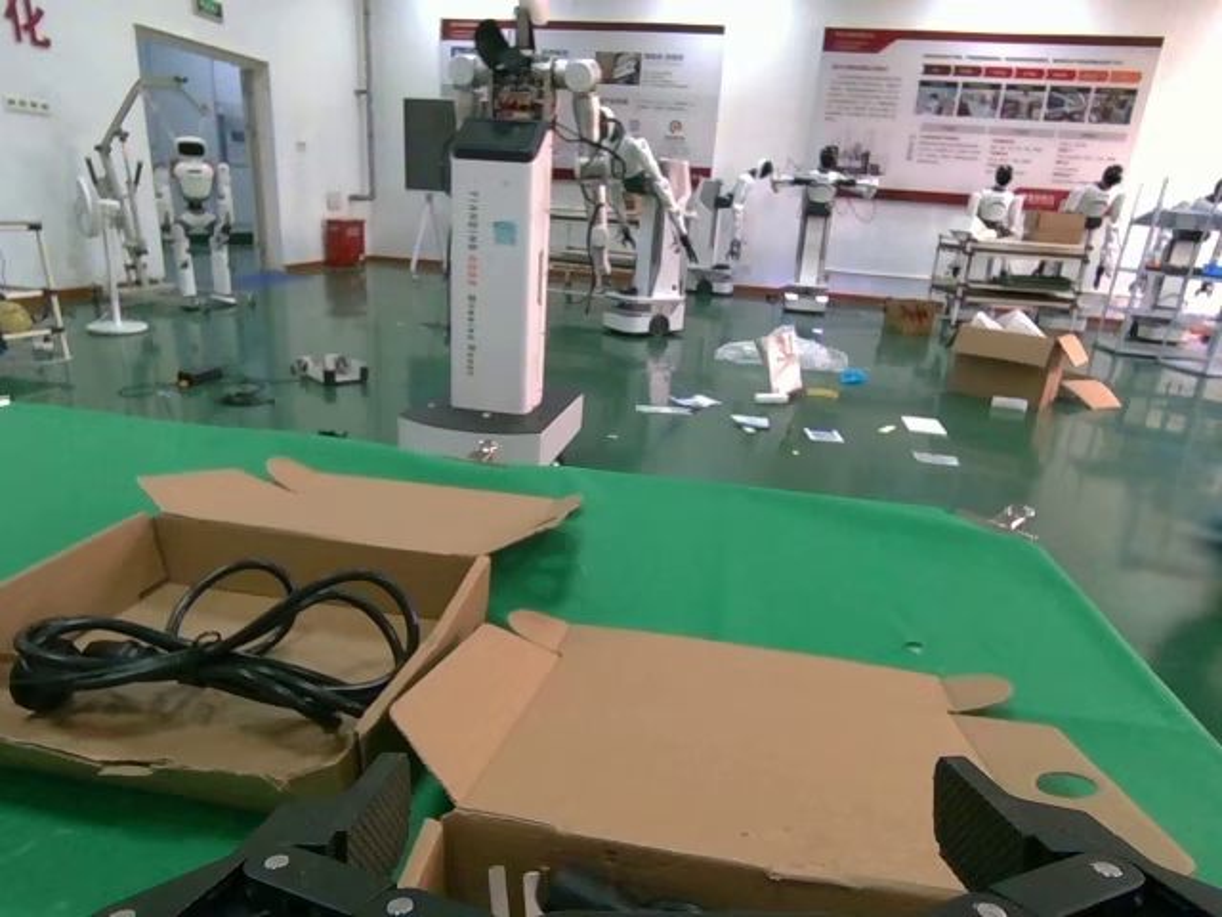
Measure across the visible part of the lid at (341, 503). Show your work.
Real span ≈ 30.8 cm
Endpoints: (142, 479), (544, 529)
Span in pixels = √((544 - 142)² + (529 - 479)²) = 405 px
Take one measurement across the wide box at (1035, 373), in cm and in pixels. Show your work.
Real span ≈ 39.8 cm
Endpoints: (1032, 408), (1039, 337)
Span in pixels = √((1039 - 1032)² + (408 - 337)²) = 71 px
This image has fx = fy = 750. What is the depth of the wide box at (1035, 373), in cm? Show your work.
Distance from the camera = focal length × real span / span in pixels = 750 × 39.8 / 71 = 420.4 cm
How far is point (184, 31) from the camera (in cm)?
528.7
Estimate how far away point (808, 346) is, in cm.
523.0
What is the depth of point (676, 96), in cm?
632.4
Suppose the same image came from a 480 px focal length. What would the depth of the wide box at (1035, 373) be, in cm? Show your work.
Distance from the camera = focal length × real span / span in pixels = 480 × 39.8 / 71 = 269.1 cm
